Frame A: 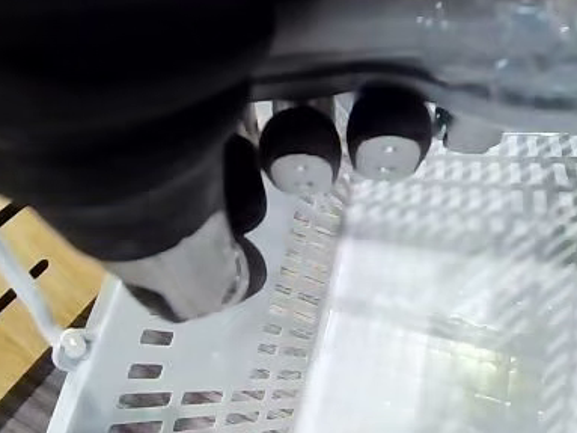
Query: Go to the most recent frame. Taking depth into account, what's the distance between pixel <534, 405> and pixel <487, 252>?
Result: about 100 mm
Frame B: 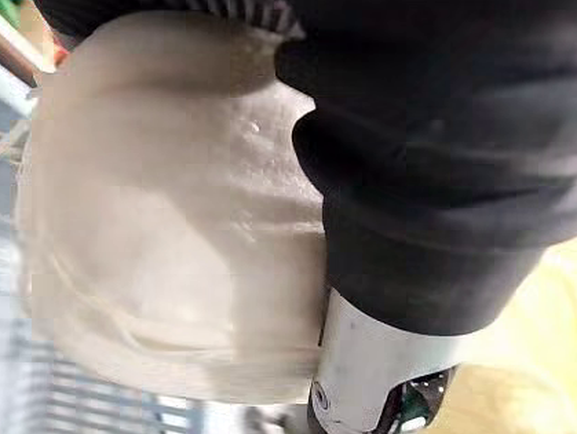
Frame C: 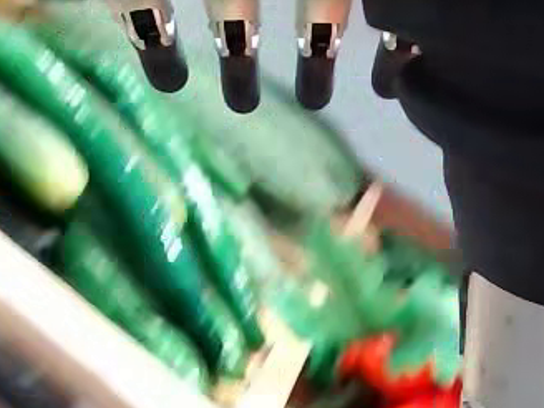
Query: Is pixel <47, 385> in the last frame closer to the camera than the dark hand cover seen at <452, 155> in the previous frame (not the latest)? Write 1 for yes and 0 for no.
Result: 0
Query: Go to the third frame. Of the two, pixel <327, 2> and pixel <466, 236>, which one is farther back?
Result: pixel <327, 2>
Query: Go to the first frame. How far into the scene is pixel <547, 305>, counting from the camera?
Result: about 301 mm
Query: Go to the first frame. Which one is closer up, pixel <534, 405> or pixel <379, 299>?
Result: pixel <534, 405>
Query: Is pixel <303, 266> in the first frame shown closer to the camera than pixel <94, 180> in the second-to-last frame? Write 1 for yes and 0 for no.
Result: 0
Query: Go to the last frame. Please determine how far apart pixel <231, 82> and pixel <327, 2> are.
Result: about 57 mm
